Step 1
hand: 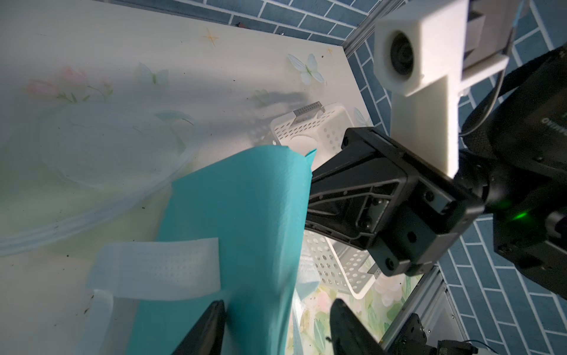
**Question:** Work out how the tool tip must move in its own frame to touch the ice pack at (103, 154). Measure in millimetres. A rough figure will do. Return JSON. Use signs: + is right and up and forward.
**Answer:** {"right_mm": -222, "up_mm": 12, "forward_mm": 185}

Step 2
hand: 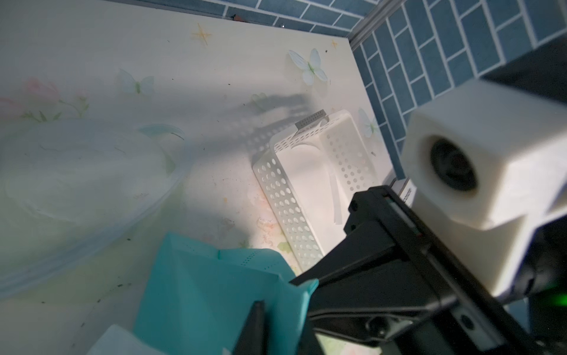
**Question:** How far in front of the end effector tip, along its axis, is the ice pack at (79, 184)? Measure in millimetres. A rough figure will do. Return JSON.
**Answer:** {"result_mm": 140}

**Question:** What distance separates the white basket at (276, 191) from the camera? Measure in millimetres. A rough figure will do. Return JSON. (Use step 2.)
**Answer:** {"result_mm": 312}

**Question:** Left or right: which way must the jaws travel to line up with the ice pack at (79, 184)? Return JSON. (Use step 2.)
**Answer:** {"result": "left"}

